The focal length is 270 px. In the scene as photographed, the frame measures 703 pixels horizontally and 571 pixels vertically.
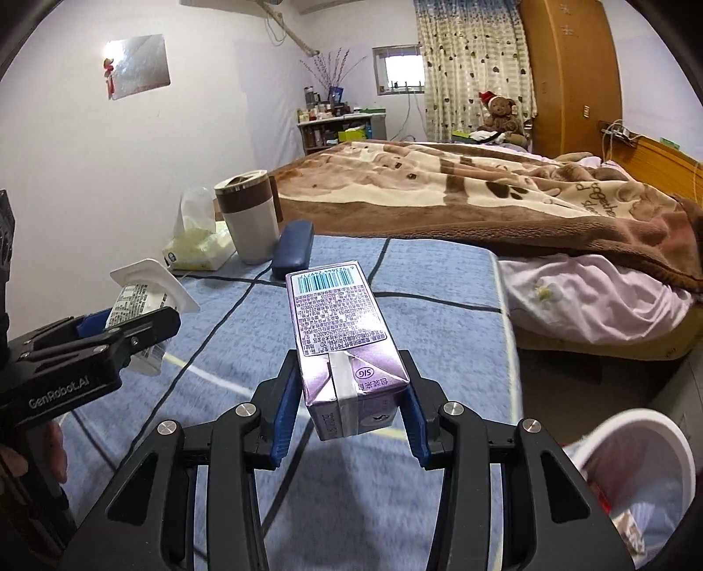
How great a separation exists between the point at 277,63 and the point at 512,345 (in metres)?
2.560

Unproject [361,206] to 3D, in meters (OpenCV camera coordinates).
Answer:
(0.043, -0.219, 0.675)

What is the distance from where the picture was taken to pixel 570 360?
25.80 inches

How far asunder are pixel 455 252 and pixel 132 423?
1.524 feet

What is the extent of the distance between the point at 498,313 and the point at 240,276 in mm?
352

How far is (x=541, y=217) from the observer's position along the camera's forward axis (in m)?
0.538

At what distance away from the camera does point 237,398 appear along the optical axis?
22.2 cm

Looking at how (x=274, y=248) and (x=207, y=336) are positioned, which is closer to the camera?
(x=207, y=336)

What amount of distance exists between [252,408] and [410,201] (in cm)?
68.4

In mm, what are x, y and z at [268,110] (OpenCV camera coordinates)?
(-607, -1438, 1750)

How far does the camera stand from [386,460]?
16.5cm

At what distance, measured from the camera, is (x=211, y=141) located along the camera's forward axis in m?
1.361

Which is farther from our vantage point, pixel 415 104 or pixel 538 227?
pixel 415 104

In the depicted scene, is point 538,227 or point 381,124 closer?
point 538,227

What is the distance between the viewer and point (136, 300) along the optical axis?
0.135m

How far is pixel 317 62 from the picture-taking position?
1.974 m

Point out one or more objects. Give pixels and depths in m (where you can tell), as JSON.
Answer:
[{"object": "purple drink carton", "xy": [341, 334], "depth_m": 0.106}, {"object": "white trash bin", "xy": [633, 479]}]

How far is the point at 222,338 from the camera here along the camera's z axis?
28.8 centimetres
